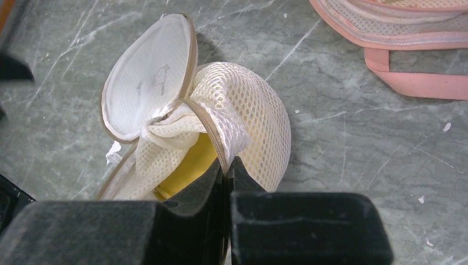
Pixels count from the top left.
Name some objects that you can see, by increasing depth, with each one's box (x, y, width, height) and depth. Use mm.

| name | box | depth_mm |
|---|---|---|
| pink mesh bag | [310, 0, 158, 100] | 201 |
| yellow object | [154, 133, 63, 67] | 249 |

